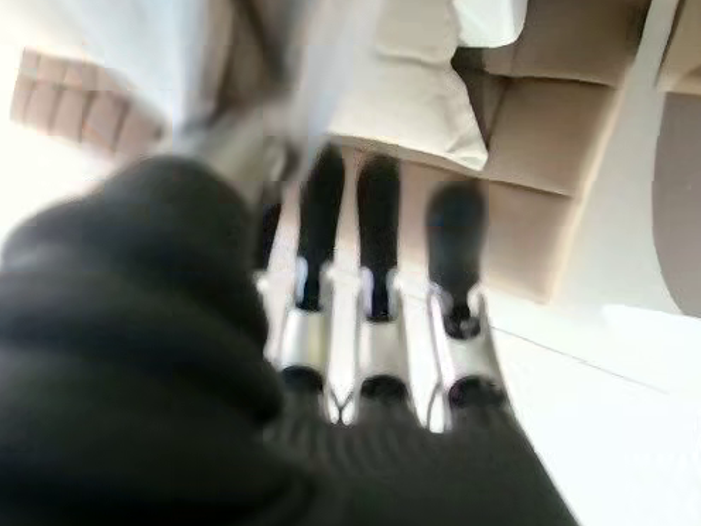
In the depth comparison of the spot at pixel [30, 24] and the spot at pixel [602, 252], the closer one is the spot at pixel [602, 252].
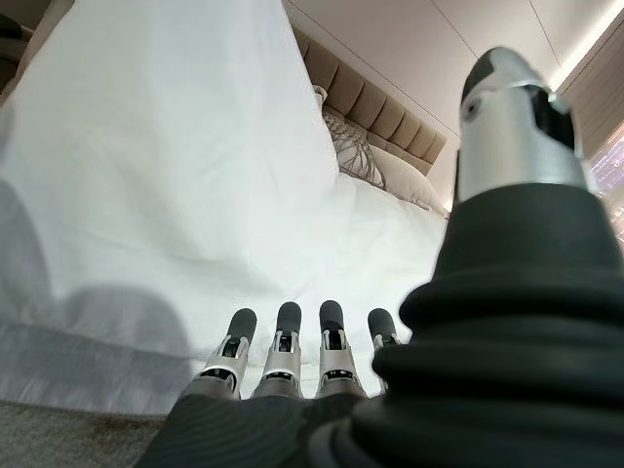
In the depth comparison of the spot at pixel [445, 113] and the spot at pixel [417, 192], the closer one is the spot at pixel [417, 192].
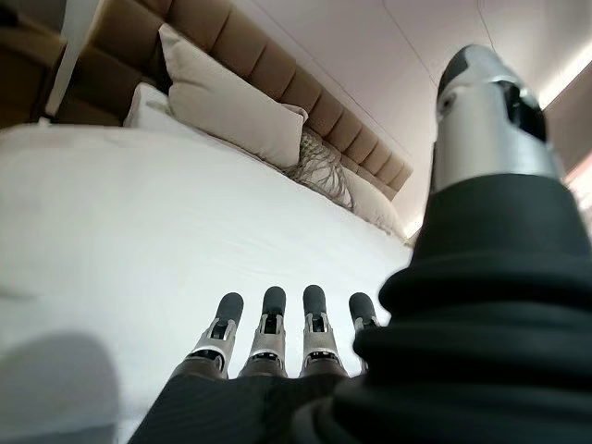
In the depth comparison of the spot at pixel [376, 172] and the spot at pixel [245, 71], the closer one is the spot at pixel [245, 71].
